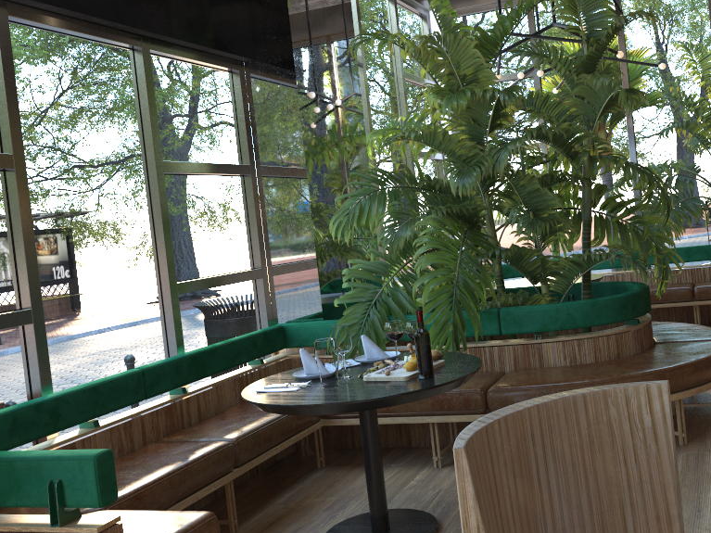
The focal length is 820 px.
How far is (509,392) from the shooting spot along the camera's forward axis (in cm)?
447

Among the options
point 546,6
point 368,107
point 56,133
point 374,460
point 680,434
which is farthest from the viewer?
point 368,107

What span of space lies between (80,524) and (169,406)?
1884mm

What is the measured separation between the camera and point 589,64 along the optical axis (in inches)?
209

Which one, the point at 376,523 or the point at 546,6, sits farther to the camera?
the point at 546,6

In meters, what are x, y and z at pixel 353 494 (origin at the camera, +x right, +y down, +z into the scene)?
(0.00, 1.23, 4.53)

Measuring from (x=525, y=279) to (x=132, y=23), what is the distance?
455 centimetres

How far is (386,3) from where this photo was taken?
27.1 feet

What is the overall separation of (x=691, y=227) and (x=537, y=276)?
12.7 ft

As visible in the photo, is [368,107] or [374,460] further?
[368,107]

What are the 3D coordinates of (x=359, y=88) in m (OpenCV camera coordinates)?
(0.03, -1.39, 6.42)

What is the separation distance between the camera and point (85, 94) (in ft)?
14.5

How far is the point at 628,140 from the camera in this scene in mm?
8594

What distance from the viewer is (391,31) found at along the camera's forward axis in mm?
8326

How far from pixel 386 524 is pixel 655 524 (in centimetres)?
266

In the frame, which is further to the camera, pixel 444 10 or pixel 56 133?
pixel 444 10

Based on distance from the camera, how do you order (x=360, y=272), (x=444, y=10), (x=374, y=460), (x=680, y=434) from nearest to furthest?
(x=374, y=460) → (x=680, y=434) → (x=360, y=272) → (x=444, y=10)

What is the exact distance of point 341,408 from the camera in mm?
3339

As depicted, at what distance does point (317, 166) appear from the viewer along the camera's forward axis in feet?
18.7

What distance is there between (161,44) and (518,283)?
13.1 feet

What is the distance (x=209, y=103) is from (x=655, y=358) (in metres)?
3.20

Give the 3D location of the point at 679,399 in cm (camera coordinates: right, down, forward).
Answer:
(179, 74, 441)

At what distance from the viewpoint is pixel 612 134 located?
28.6 feet
